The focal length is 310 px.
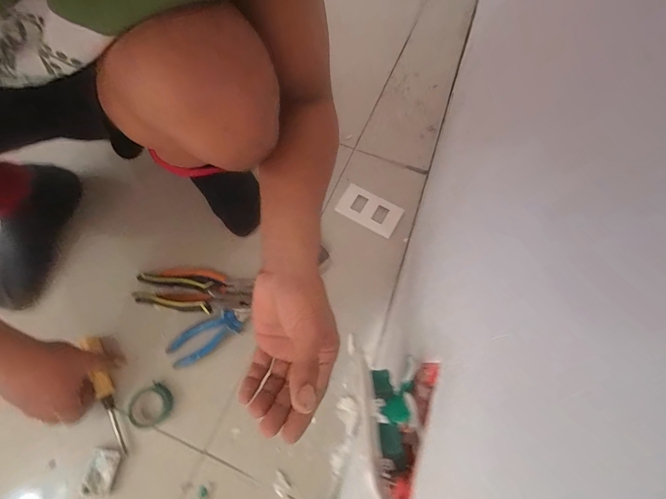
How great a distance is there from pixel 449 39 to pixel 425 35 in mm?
59

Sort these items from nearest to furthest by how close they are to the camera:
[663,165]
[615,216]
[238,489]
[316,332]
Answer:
[663,165] → [615,216] → [316,332] → [238,489]

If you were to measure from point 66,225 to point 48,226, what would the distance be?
0.079 ft

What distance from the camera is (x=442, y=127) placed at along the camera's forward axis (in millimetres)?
661

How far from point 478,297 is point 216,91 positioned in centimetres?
37.8

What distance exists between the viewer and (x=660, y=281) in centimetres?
18.7

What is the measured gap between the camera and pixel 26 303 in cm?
50.1

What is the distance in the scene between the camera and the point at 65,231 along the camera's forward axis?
0.556 m

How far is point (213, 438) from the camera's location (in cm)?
46.5

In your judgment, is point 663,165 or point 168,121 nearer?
point 663,165

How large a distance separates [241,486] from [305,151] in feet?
1.550

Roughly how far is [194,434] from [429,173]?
617 mm

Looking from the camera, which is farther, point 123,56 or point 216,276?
point 216,276

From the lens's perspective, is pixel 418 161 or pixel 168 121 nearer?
pixel 168 121

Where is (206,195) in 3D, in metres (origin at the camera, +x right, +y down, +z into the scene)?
(-0.234, -0.100, 0.571)

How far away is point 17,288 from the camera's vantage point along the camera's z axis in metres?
0.502

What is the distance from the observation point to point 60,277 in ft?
1.767

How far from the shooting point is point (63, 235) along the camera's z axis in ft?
1.816

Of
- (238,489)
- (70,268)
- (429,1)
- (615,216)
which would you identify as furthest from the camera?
(429,1)

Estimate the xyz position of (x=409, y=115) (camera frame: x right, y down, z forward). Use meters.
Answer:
(0.171, -0.299, 0.687)

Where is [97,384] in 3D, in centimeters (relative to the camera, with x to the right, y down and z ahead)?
(-35.5, 20.4, 46.5)

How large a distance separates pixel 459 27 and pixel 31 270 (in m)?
1.050

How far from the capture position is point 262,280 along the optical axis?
0.302 metres
